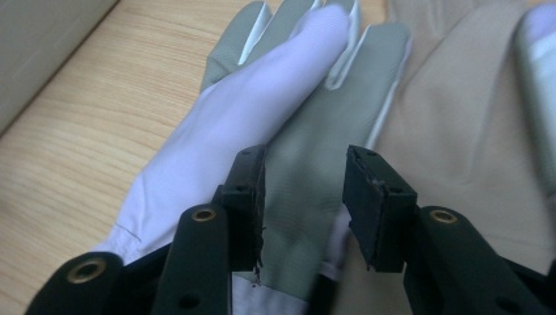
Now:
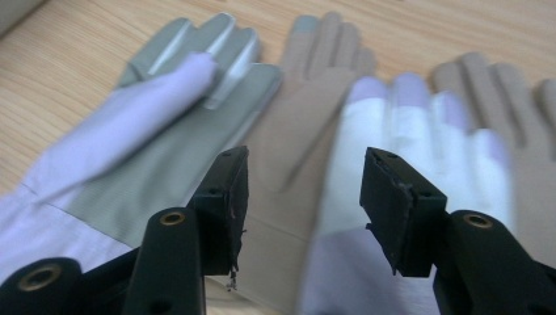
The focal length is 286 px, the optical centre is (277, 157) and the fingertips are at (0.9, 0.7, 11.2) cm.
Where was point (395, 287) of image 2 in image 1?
out of view
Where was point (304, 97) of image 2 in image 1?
[453, 52]
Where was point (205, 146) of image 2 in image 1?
[348, 133]
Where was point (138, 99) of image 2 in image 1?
[248, 84]
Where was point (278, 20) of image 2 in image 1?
out of view
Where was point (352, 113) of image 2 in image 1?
[547, 53]
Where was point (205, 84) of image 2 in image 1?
[341, 45]
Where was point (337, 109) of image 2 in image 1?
[511, 56]
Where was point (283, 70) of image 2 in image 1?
[409, 27]
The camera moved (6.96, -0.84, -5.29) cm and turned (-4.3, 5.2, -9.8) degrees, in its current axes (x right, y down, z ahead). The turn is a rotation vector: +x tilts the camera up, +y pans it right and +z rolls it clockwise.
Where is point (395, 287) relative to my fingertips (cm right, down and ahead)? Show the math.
Match in image 1: out of view, so can't triangulate
Depth ≈ 13.6 cm
Right of the camera = (x - centre x) · depth / focal length = (395 - 277) · 13.6 / 286 = 5.6 cm
Down from the camera = (y - centre y) · depth / focal length = (287 - 157) · 13.6 / 286 = 6.2 cm
Offset = (right, down, depth) - fingertips = (5.6, 6.2, 13.6) - (0.9, 0.7, 11.2) = (4.7, 5.5, 2.4) cm
Between the fingers? no
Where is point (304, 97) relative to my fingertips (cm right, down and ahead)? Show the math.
Match in image 1: (453, 52)
Lens distortion: small
Without the rotation = (453, 52) rotated by (4.3, -5.2, 9.8) degrees = (439, 62)
Shift in x = 439 - 304 = 135 px
Pixels from centre = 439 - 277 = 162 px
Depth = (focal length · move right - pixels from centre · move ahead) / shift = (286 · 6.96 - 162 · (-5.29)) / 135 = (1990.56 - (-856.98)) / 135 = 2847.54 / 135 = 21.1 cm
Right of the camera = (x - centre x) · depth / focal length = (304 - 277) · 21.1 / 286 = 2.0 cm
Down from the camera = (y - centre y) · depth / focal length = (97 - 157) · 21.1 / 286 = -4.4 cm
Offset = (right, down, depth) - fingertips = (2.0, -4.4, 21.1) - (0.9, 0.7, 11.2) = (1.1, -5.1, 9.9) cm
Between the fingers? no
